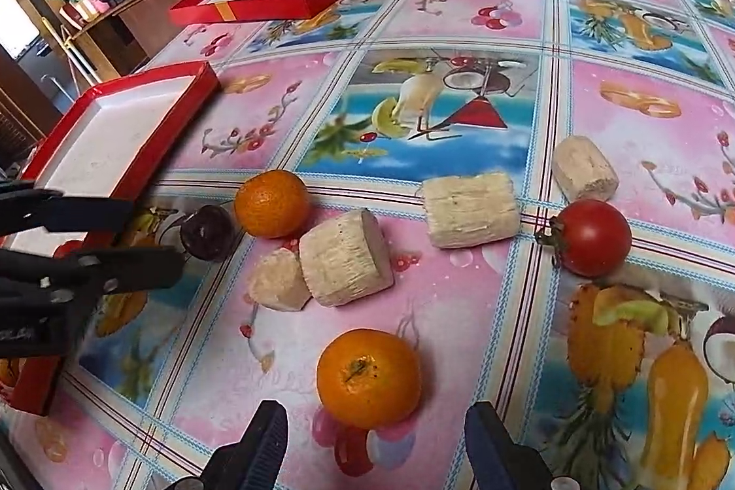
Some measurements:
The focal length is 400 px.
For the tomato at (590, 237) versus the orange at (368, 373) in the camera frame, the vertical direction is up.
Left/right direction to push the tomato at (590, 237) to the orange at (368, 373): left.
